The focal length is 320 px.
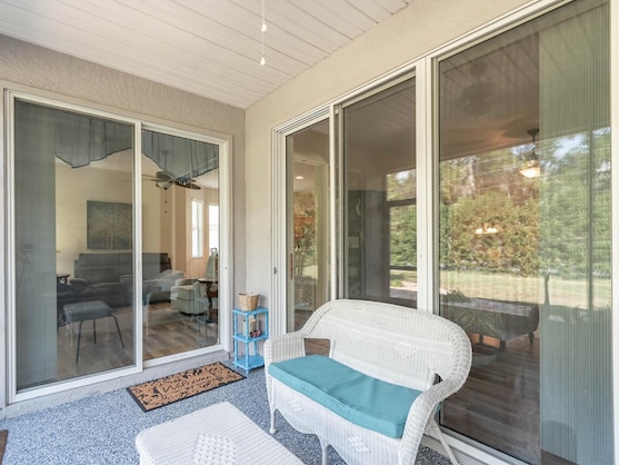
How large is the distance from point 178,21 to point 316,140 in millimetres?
1694

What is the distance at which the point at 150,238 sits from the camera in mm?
3275

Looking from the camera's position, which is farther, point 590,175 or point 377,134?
point 377,134

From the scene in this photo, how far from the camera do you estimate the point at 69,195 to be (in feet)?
9.38

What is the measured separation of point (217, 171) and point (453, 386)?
3216 millimetres

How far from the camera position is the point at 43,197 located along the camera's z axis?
2.75 meters

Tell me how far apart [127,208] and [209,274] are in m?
1.11

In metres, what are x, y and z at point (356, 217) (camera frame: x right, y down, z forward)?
(0.38, -0.12, 2.59)

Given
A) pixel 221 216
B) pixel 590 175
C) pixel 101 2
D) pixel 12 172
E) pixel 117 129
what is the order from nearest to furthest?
pixel 590 175
pixel 101 2
pixel 12 172
pixel 117 129
pixel 221 216

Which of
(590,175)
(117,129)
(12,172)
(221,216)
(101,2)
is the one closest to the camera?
(590,175)

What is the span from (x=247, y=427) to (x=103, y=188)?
255 centimetres

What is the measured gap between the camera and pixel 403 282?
2.23 meters

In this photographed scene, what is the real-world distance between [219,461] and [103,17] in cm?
286

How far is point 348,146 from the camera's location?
2.67m

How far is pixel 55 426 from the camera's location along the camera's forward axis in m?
2.40

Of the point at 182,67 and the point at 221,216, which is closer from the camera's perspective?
the point at 182,67

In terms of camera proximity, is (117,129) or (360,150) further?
(117,129)

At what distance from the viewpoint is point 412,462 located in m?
1.38

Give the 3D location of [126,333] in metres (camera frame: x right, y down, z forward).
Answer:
(-1.77, 0.97, 3.14)

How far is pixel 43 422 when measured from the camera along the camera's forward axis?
8.07 feet

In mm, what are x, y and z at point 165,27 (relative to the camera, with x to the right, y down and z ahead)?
(-1067, -1519, 2396)

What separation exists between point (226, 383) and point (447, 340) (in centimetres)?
217

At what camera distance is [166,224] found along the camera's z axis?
338 cm
